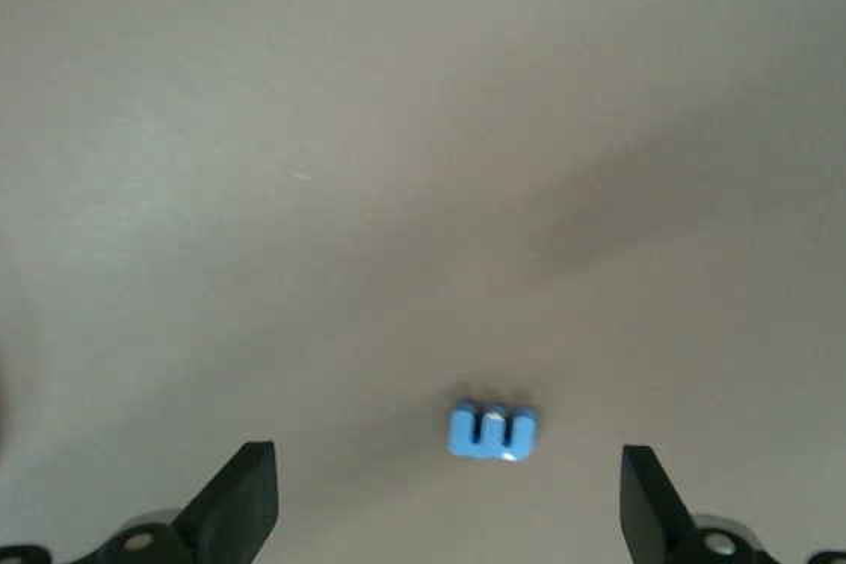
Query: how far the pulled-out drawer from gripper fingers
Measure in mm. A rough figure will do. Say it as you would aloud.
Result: can't see any pulled-out drawer
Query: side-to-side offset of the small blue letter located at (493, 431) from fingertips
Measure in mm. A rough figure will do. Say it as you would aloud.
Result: fourteen millimetres to the right
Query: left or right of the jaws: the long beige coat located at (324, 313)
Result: no long beige coat visible
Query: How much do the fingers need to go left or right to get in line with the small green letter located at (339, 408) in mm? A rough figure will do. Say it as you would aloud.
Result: not in view
